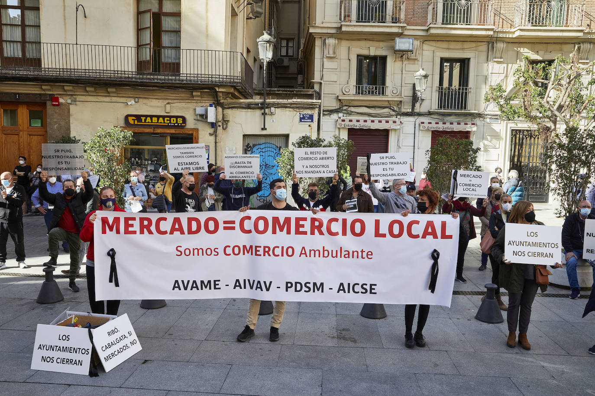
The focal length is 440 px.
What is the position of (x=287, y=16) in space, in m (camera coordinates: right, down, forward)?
(-0.63, -11.19, 27.27)

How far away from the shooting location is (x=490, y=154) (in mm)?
19125

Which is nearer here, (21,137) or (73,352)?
(73,352)

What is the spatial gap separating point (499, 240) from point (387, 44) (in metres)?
15.5

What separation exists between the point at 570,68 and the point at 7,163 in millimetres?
20714

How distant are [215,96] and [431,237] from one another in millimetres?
12922

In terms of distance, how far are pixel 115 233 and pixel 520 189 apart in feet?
33.5

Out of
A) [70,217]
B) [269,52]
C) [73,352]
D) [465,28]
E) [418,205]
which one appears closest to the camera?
[73,352]

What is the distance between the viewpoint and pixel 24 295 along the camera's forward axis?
6727 millimetres

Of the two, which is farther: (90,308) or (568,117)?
(568,117)

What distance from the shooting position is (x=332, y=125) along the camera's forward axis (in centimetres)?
1900

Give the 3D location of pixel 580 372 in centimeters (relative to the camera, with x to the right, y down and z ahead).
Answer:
(294, 181, 461)

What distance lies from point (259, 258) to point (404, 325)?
2186 millimetres

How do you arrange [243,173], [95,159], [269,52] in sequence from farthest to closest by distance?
[269,52] > [95,159] > [243,173]

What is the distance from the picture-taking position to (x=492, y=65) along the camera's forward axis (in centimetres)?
1888

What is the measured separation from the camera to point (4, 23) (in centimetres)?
1609

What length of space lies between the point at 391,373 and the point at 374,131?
15679mm

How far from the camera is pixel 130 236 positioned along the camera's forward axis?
5098 millimetres

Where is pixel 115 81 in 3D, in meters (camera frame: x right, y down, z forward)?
(-6.37, -4.08, 15.56)

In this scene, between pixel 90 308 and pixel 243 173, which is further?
pixel 243 173

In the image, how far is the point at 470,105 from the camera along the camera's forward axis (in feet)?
62.6

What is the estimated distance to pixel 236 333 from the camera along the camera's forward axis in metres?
5.46

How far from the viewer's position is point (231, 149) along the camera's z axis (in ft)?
55.0
